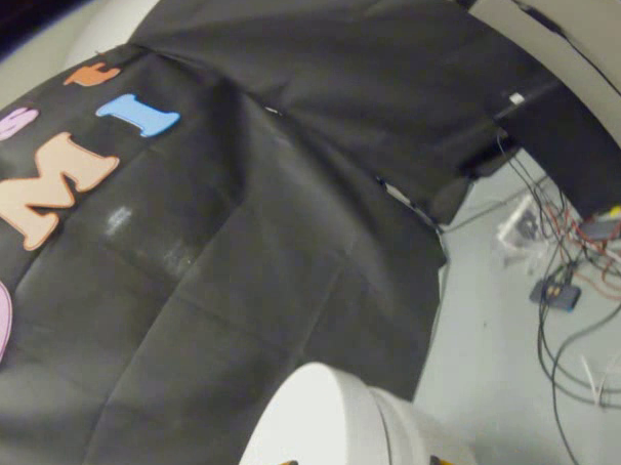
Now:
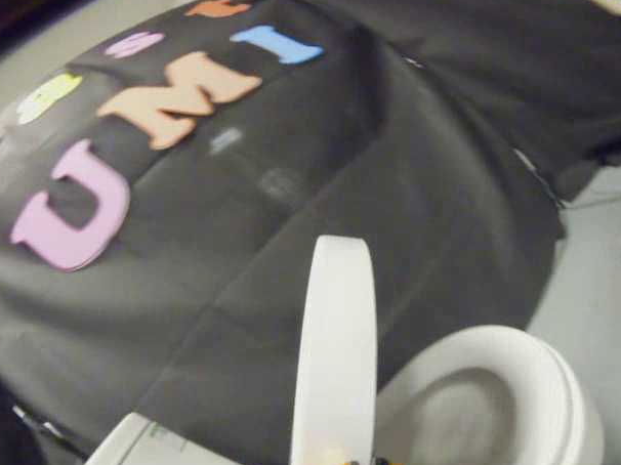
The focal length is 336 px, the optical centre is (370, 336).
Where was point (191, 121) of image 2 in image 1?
[56, 215]
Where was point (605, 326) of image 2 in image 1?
[501, 345]
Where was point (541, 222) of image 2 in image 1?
[418, 256]
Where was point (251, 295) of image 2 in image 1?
[141, 385]
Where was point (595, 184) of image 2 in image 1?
[469, 200]
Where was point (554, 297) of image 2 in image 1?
[445, 326]
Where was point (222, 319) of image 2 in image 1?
[121, 412]
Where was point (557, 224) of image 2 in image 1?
[439, 251]
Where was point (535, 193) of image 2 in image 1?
[410, 225]
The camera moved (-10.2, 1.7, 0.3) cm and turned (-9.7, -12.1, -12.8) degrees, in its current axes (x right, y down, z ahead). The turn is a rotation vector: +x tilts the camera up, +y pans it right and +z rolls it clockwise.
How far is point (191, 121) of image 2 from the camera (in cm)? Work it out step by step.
In image 1: (56, 215)
Lens distortion: too large to triangulate
Depth by eye ≈ 52.8 cm
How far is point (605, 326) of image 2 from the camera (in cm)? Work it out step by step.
In image 1: (501, 345)
Lens distortion: too large to triangulate
Depth by eye ≈ 65.8 cm
